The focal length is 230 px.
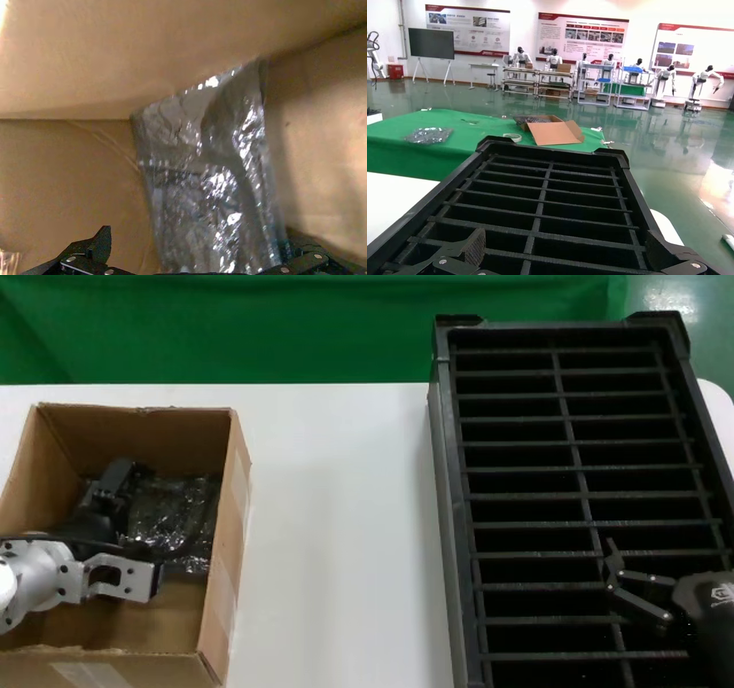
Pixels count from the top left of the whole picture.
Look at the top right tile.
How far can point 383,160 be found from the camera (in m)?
0.843

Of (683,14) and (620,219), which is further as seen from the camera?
(683,14)

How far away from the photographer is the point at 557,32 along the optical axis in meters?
6.059

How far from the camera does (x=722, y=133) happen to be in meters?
4.457

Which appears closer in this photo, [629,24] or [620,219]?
[620,219]

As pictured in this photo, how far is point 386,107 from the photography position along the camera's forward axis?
13.207 feet

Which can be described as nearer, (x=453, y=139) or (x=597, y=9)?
(x=453, y=139)

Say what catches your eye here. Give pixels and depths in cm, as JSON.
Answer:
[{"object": "open cardboard box", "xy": [550, 131], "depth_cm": 101.2}]

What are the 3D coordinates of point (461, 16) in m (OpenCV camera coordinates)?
(-2.457, -3.325, 6.051)

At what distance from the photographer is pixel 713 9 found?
215.53 inches

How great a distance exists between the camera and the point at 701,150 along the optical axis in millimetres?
3494

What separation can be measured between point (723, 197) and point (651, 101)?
419.5cm

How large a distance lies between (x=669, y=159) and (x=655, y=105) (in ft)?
11.515

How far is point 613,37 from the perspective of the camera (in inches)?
234.07

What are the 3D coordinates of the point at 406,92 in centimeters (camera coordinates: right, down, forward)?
(-340.0, -108.8, 520.2)

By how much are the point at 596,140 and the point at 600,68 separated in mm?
5168

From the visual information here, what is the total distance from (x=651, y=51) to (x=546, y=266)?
266.22 inches

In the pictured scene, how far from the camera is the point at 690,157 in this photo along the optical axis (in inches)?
126.54
